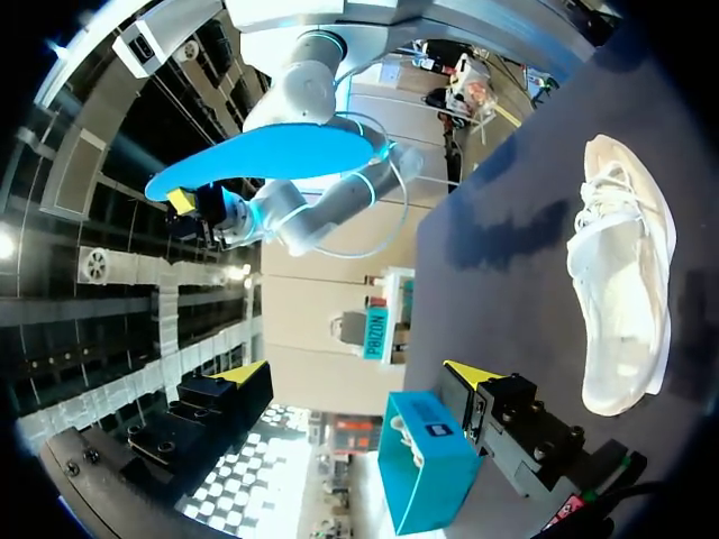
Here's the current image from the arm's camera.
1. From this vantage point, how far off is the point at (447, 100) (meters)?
1.764
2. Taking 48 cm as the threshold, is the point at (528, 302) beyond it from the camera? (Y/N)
N
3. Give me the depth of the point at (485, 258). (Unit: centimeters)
48.3
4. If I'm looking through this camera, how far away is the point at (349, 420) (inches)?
143.1
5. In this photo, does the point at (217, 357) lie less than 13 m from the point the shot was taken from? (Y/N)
Y
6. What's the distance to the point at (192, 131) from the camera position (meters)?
3.636
